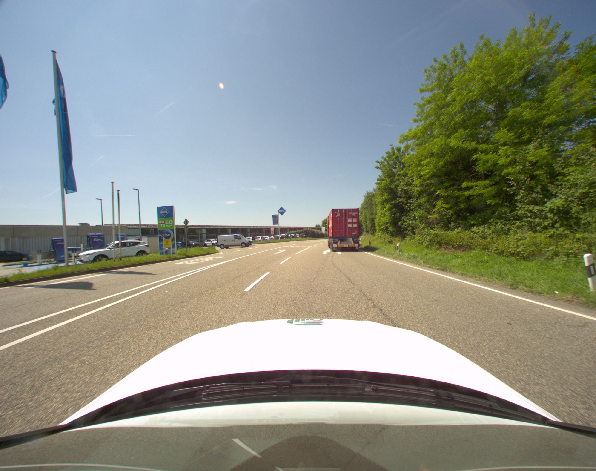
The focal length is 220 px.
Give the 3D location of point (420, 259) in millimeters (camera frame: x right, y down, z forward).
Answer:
(6103, 1308, 11486)

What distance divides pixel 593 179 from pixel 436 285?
6755mm

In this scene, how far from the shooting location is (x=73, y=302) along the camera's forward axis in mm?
5159

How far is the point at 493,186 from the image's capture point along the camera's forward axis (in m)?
13.5

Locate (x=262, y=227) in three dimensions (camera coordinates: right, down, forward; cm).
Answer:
(-1349, -235, 7515)

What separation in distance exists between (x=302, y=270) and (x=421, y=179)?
12.0 m

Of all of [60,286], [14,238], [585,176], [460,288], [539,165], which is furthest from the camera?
[14,238]

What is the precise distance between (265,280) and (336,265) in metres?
4.84

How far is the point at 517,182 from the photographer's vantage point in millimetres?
10070

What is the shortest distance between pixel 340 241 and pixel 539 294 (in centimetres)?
1537

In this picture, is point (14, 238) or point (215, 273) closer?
point (215, 273)

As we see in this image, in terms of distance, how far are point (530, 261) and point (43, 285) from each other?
16801mm

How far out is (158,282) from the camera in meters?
7.32

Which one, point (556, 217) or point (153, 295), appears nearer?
point (153, 295)

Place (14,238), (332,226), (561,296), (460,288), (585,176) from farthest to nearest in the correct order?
(14,238)
(332,226)
(585,176)
(460,288)
(561,296)

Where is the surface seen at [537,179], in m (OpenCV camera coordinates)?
(10.31, -2.34, 9.77)

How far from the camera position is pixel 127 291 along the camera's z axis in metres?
6.08

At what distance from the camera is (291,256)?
647 inches

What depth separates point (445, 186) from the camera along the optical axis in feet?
49.3

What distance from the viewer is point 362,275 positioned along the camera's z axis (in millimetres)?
8190

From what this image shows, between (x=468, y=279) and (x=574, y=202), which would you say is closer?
(x=468, y=279)

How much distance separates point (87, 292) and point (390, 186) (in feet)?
72.7

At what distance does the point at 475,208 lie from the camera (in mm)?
13740
